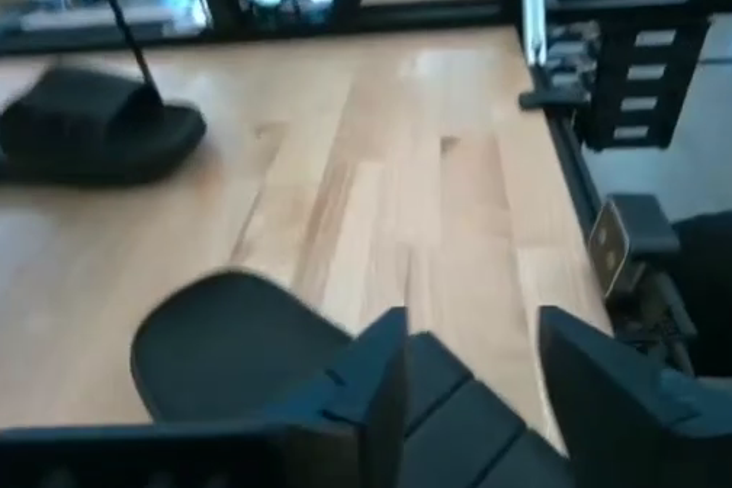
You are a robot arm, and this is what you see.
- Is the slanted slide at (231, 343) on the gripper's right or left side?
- left
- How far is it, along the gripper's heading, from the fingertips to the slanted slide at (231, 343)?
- 97 mm
